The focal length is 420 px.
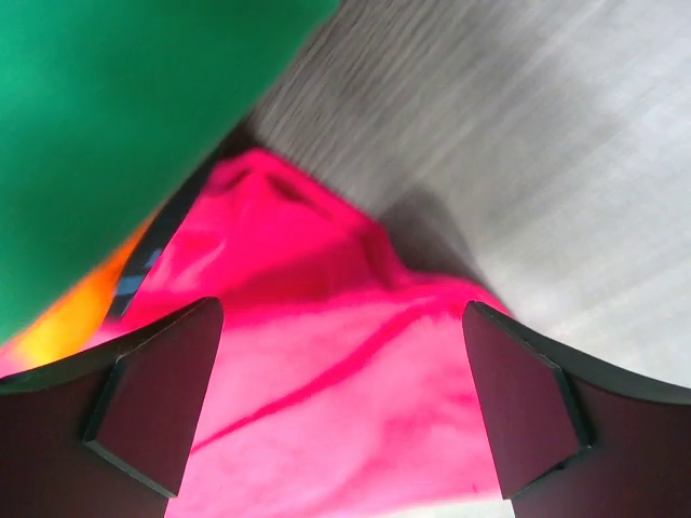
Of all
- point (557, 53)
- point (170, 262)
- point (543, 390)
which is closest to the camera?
point (543, 390)

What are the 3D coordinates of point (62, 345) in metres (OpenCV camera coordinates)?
(-0.107, 0.033, 0.157)

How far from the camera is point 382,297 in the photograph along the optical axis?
195mm

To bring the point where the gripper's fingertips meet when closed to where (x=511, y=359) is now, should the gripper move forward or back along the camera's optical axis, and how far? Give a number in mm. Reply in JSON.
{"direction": "back", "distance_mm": 42}

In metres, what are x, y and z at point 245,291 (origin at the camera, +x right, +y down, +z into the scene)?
(-0.055, 0.018, 0.228)

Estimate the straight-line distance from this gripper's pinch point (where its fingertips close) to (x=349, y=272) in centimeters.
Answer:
4.8

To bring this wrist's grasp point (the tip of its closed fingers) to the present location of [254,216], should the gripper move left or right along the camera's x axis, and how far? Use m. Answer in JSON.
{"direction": "left", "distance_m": 0.040}

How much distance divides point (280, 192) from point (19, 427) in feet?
0.45

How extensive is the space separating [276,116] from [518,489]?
151mm

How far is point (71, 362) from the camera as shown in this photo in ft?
0.28

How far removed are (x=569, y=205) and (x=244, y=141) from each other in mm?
132

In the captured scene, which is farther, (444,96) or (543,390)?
(444,96)

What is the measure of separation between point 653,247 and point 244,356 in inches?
8.56

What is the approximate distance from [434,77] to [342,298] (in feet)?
0.35

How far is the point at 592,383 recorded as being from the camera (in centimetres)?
7.5

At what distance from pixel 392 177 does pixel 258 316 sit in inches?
4.56

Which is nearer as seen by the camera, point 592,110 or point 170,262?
point 592,110

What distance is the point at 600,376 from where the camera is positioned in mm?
80

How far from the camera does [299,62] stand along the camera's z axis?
0.16 meters

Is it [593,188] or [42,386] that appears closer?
[42,386]

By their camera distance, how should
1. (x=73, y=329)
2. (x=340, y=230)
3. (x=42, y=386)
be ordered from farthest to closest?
(x=340, y=230) → (x=73, y=329) → (x=42, y=386)

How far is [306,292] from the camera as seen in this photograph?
0.702 feet

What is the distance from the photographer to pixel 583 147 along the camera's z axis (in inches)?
5.54

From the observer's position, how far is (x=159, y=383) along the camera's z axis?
10.1 centimetres

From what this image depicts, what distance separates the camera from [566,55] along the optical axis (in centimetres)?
12.9

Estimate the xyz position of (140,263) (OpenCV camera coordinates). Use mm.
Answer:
(-83, 2, 169)

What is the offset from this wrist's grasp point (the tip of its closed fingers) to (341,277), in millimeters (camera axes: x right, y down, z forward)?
(0, -9, 50)
